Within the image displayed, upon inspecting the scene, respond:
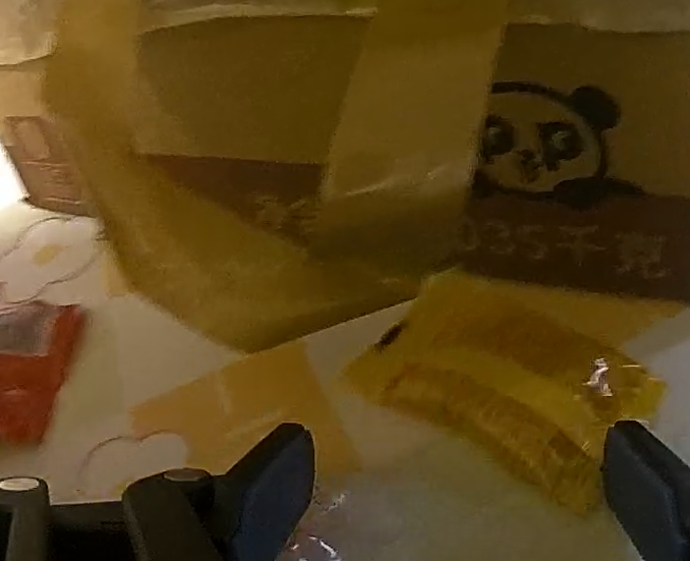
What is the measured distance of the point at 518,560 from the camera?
15.1 cm

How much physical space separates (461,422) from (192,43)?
126 millimetres

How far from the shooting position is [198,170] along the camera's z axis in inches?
9.73

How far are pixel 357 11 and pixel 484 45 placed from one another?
44 millimetres

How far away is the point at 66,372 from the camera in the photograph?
240 mm

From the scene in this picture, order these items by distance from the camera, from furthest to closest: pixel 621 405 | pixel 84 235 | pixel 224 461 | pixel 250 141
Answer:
pixel 84 235 → pixel 250 141 → pixel 224 461 → pixel 621 405

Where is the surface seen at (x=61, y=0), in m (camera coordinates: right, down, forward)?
(-0.087, -0.081, 0.205)

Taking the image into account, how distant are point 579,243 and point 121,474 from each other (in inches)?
5.49

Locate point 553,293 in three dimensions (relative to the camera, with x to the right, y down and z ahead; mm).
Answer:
(58, 4, 208)

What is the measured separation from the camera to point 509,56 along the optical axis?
0.164 metres

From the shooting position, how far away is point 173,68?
0.710ft

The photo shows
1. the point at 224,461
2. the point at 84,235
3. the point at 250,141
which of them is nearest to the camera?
the point at 224,461

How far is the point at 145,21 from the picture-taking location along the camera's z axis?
0.666 feet

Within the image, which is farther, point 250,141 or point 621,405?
point 250,141

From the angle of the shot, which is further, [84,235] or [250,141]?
[84,235]

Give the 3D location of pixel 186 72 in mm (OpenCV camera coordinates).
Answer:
(-48, -60, 216)

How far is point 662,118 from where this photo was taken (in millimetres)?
156

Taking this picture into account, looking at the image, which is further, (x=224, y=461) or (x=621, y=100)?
(x=224, y=461)

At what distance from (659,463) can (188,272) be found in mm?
110

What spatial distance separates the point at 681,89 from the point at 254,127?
12.1 cm

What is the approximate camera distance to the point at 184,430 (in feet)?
0.679

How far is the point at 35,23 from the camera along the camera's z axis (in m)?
0.234

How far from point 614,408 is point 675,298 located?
0.146 feet
